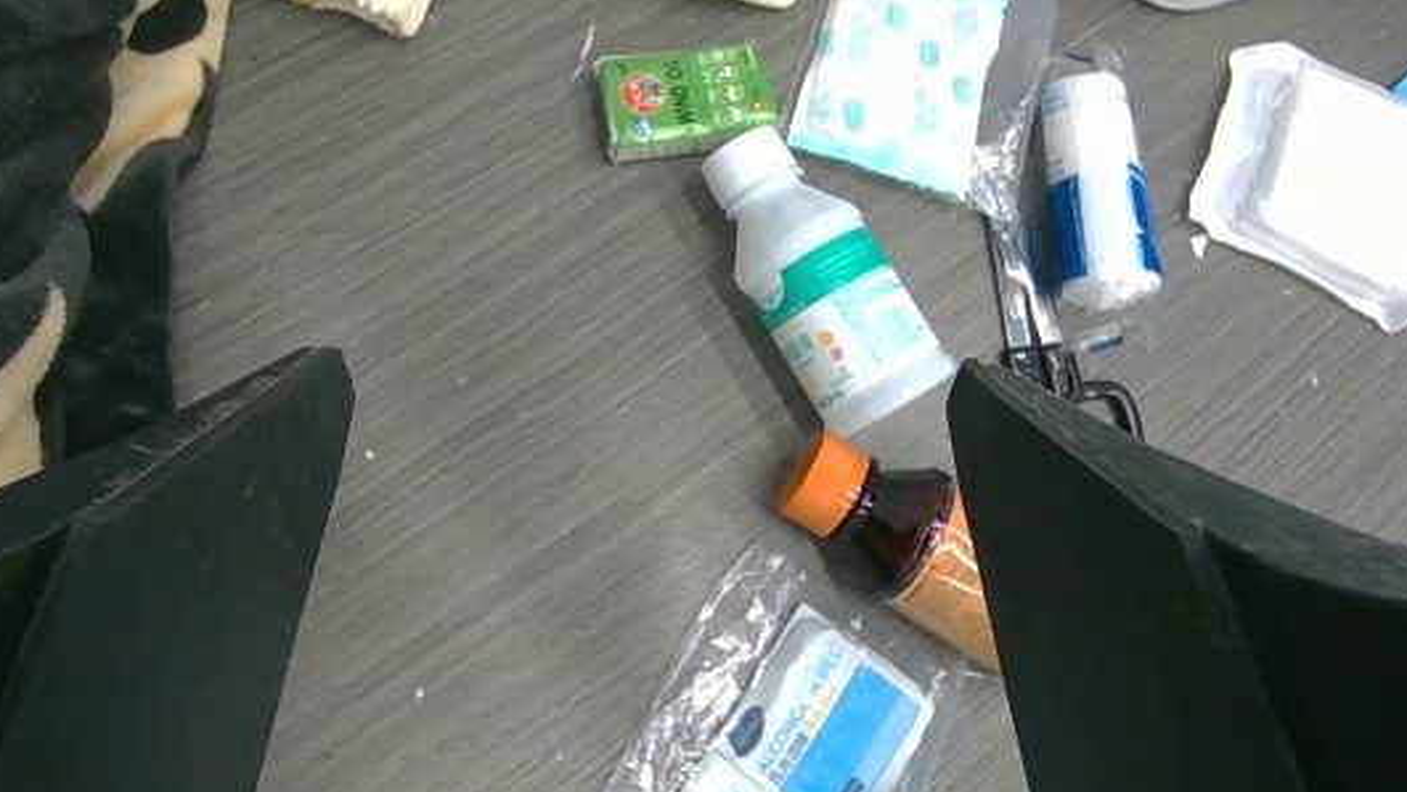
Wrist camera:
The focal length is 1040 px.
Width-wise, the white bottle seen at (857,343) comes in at 4.2 centimeters.
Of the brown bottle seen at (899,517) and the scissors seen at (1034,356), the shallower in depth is the brown bottle.
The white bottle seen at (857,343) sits 31.2 centimeters from the camera.
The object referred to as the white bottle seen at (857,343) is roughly 9.8 centimeters long.
